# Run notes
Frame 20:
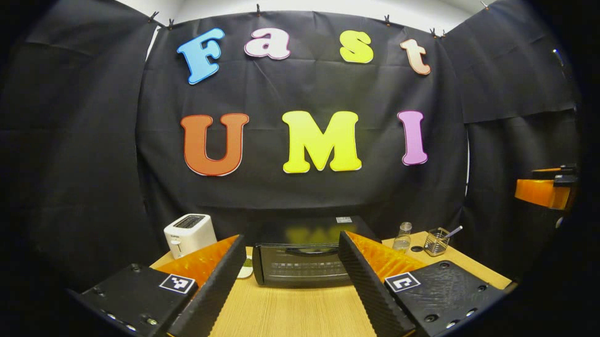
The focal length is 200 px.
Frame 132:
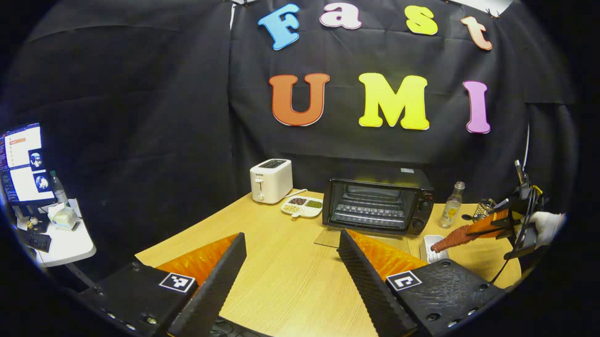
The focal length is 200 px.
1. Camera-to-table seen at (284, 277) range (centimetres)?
40.3
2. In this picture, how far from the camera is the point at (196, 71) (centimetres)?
74.0
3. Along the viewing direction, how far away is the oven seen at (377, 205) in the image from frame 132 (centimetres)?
67.6
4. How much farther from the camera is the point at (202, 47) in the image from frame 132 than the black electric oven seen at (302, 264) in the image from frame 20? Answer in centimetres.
27.2
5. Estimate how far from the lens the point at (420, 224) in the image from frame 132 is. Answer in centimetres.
48.5
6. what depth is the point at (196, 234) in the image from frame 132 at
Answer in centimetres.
53.4
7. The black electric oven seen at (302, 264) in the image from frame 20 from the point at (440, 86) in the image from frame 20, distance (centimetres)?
110.3
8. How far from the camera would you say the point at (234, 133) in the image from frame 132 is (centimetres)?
101.5
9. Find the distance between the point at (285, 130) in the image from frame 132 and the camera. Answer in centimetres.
96.5
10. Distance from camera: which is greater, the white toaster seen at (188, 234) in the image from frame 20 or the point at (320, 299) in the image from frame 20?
white toaster seen at (188, 234) in the image from frame 20
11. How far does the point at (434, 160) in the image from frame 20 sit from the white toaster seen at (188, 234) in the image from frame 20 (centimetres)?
107.4
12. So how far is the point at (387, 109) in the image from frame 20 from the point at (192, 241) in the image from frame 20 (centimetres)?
96.9
